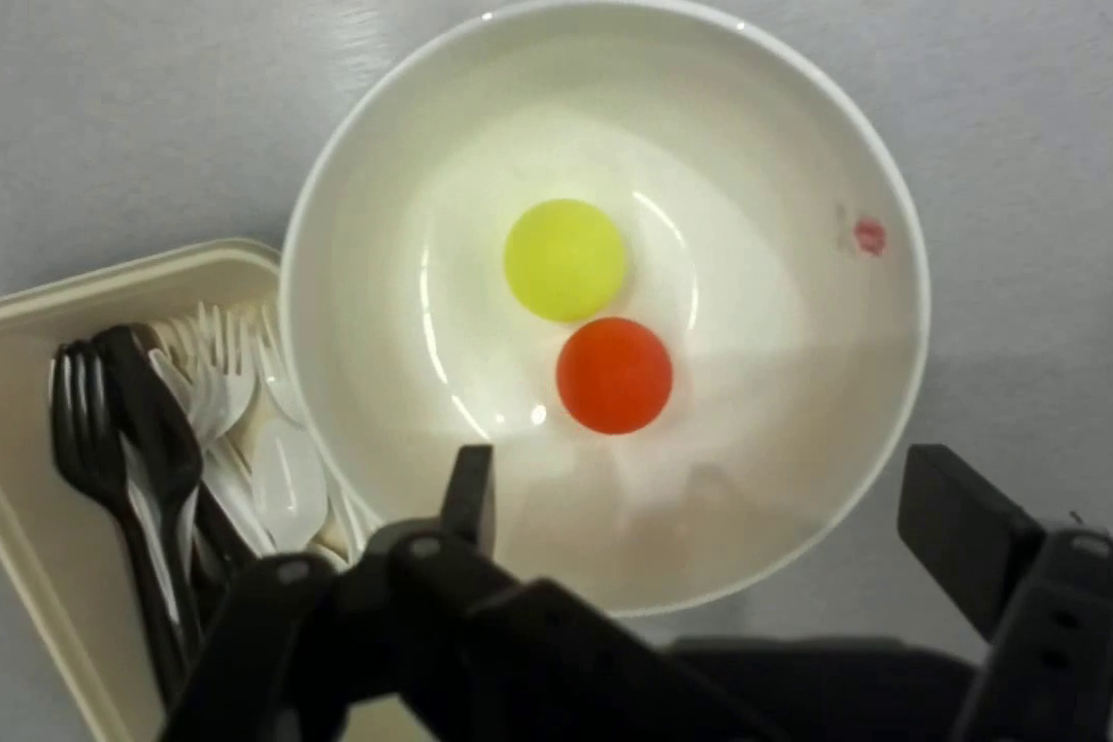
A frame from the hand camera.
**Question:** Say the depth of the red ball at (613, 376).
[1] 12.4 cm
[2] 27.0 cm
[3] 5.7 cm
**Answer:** [2]

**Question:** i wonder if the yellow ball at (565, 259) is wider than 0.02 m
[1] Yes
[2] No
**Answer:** [1]

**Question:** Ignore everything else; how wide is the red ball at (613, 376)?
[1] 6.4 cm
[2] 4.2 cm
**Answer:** [2]

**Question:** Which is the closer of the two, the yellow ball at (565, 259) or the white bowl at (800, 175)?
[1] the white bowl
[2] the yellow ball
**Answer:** [1]

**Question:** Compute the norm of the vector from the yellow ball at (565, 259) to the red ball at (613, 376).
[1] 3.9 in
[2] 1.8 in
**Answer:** [2]

